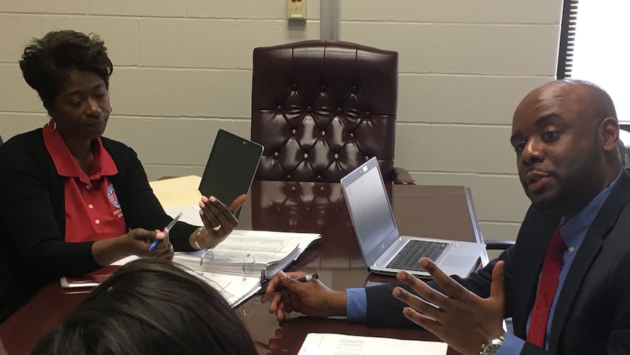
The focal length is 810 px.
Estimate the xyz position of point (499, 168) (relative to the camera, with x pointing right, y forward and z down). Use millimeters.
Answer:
(825, 3604, -41)

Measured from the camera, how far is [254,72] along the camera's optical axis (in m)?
3.24

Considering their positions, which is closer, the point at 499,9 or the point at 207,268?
the point at 207,268

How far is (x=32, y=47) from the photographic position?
82.2 inches

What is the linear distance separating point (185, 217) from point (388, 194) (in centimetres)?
78

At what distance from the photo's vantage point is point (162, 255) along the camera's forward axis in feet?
5.94

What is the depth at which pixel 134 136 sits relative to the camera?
3.69 m

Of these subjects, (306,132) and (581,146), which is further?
(306,132)

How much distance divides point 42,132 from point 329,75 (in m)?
1.38

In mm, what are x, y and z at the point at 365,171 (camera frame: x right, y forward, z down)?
(128, 2025, -13)

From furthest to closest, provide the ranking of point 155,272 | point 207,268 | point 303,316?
1. point 207,268
2. point 303,316
3. point 155,272

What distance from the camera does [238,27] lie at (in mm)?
3556

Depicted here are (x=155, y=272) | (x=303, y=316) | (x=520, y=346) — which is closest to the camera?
(x=155, y=272)

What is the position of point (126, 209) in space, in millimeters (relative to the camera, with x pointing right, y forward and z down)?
(-517, 2238, 89)

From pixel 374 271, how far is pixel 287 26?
1883 mm

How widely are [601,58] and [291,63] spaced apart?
146cm

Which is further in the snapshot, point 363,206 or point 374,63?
point 374,63

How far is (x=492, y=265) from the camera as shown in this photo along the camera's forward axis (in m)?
1.73

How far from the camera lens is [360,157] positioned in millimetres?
3213

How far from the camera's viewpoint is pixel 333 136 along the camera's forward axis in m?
3.22

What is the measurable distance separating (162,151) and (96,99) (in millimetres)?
1603

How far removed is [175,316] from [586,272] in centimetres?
87

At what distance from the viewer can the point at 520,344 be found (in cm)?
123
